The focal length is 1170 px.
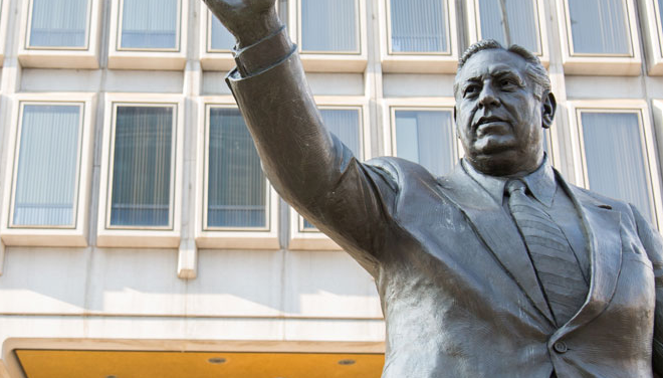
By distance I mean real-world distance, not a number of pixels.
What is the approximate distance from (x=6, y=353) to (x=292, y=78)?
13.9m

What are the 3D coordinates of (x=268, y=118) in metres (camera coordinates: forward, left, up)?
(3.10, 0.17, 0.19)

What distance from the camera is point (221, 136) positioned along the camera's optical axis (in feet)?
57.8

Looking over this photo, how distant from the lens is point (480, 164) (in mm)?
3557

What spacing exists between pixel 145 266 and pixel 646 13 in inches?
346

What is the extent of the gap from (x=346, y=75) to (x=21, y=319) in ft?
20.4

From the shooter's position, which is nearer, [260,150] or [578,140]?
[260,150]

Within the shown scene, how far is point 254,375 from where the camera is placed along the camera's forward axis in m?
17.8

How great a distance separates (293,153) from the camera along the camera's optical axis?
10.3 feet

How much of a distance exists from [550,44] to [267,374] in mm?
6727

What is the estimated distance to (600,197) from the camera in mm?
3617

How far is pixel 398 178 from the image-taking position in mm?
3442

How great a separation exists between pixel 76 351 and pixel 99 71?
4383mm

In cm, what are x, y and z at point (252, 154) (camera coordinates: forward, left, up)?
(1749, 118, 52)

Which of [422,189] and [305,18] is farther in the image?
[305,18]

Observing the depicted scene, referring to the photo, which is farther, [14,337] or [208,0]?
[14,337]

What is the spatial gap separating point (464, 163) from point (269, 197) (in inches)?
535

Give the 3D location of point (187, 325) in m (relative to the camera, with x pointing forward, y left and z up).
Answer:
(16.19, 2.01, -1.90)

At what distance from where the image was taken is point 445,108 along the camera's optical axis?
17988 millimetres

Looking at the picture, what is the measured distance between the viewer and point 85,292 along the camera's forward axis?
16.2 metres

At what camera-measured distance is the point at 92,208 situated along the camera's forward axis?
16.9m
